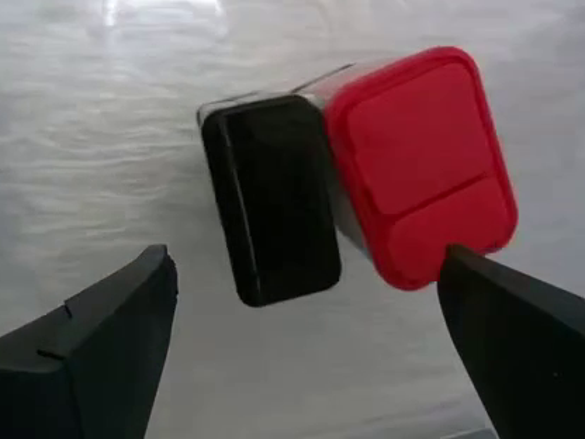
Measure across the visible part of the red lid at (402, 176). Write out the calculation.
Real size ≈ 4.0 cm
Edge pixels: (350, 195), (498, 142)
Size in the image = √((498 - 350)² + (195 - 142)²) = 157 px
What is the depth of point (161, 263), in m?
0.093
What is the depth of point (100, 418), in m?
0.067
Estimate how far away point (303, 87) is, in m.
0.183
